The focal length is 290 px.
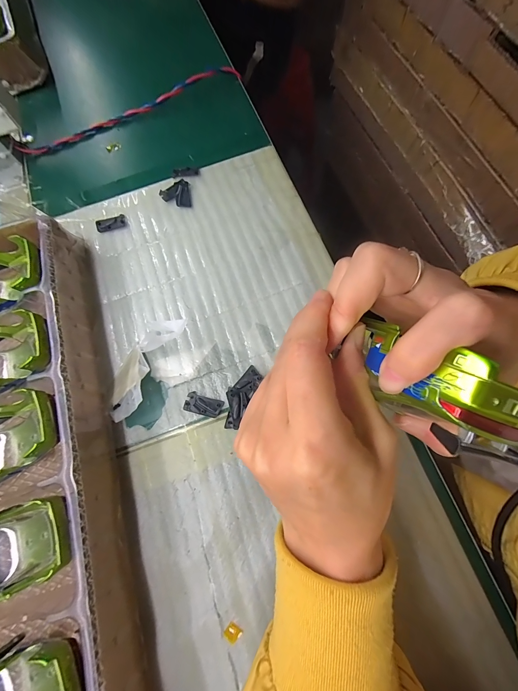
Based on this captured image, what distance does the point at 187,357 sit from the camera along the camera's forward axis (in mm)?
275

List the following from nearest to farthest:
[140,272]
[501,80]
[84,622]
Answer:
[84,622]
[140,272]
[501,80]

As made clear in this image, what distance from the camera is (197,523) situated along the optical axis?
9.31 inches

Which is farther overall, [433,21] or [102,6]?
[102,6]

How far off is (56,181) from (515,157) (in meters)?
0.602

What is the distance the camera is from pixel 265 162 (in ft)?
1.109

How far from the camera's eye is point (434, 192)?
19.91 inches

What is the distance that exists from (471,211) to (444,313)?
1.650ft

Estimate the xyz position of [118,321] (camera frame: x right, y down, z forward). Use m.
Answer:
(-0.142, -0.024, 0.290)

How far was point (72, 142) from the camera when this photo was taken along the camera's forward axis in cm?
37.1

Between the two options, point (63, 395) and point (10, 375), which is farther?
point (10, 375)

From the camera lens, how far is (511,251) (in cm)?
22.7

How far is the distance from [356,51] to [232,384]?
0.755m

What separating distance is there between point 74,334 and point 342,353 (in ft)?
0.777

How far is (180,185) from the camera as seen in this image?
0.326 m

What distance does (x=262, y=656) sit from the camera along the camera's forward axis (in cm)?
15.7

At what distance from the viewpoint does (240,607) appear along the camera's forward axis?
21.9 centimetres

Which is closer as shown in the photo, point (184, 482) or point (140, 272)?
point (184, 482)

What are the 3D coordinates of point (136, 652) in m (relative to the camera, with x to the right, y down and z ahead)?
(-0.089, 0.224, 0.209)

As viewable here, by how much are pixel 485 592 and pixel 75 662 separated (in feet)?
0.941

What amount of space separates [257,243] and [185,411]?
0.187 m

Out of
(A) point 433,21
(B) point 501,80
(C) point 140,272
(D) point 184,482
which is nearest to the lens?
(D) point 184,482

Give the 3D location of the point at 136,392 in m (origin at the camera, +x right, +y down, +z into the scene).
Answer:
(-0.108, 0.041, 0.252)
